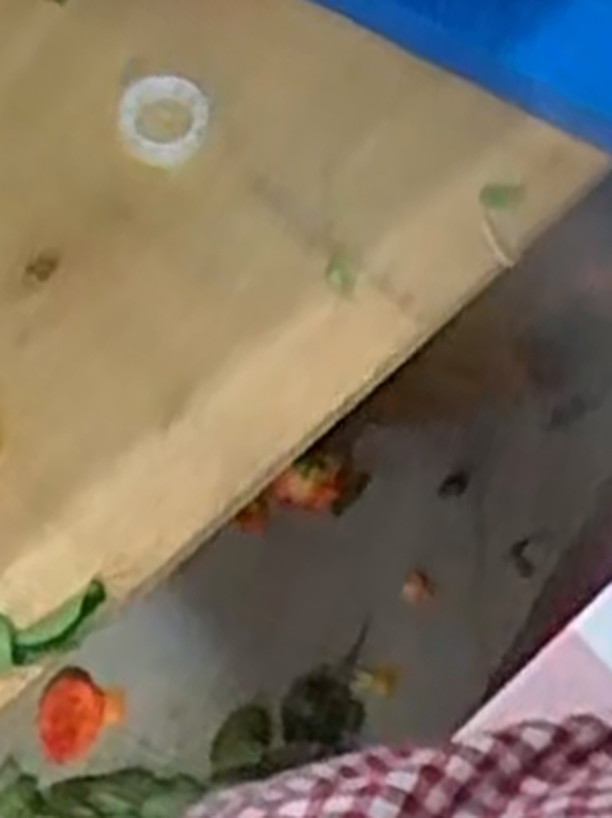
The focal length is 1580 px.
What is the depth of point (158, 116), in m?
0.670
